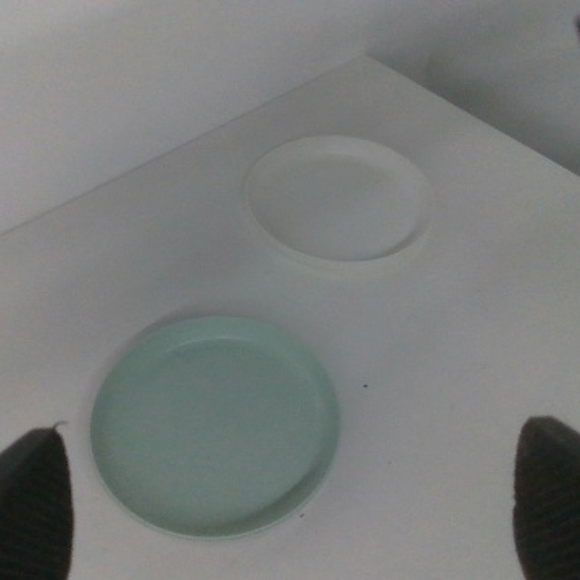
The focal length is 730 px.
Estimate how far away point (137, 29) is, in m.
0.65
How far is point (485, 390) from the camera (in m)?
0.59
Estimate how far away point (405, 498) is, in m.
0.53
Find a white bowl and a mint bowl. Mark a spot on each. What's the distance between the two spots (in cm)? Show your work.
White bowl: pixel (337, 197), depth ≈ 73.5 cm
Mint bowl: pixel (216, 422), depth ≈ 56.0 cm
Difference across the image ≈ 22.4 cm
Depth difference = 73.5 − 56.0 = 17.5 cm
Distance = √(difference across the image² + depth difference²) = √(22.4² + 17.5²) = 28.4 cm
